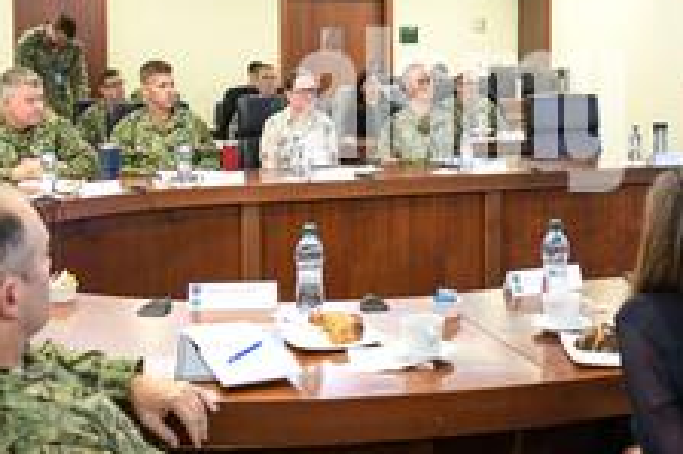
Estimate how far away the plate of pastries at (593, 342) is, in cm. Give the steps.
Opposite edges: (559, 342), (616, 342)
Physical span: about 11.8 cm
Apparent span = 616 - 559 = 57 px
Focal length: about 1030 px
Depth = focal length * physical span / apparent span = 1030 * 11.8 / 57 = 213.2 cm
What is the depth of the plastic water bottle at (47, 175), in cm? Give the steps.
Opposite edges: (47, 151), (50, 195)
Physical span: about 17.6 cm
Apparent span = sqrt((50 - 47)^2 + (195 - 151)^2) = 44 px
Depth = focal length * physical span / apparent span = 1030 * 17.6 / 44 = 412.0 cm
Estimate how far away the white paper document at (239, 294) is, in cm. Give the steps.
Opposite edges: (187, 297), (278, 294)
Physical span: about 22.6 cm
Apparent span = sqrt((278 - 187)^2 + (297 - 294)^2) = 91 px
Depth = focal length * physical span / apparent span = 1030 * 22.6 / 91 = 255.8 cm
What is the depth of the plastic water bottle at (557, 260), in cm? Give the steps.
Opposite edges: (554, 217), (558, 292)
Physical span: about 20.0 cm
Apparent span = sqrt((558 - 554)^2 + (292 - 217)^2) = 75 px
Depth = focal length * physical span / apparent span = 1030 * 20.0 / 75 = 274.7 cm
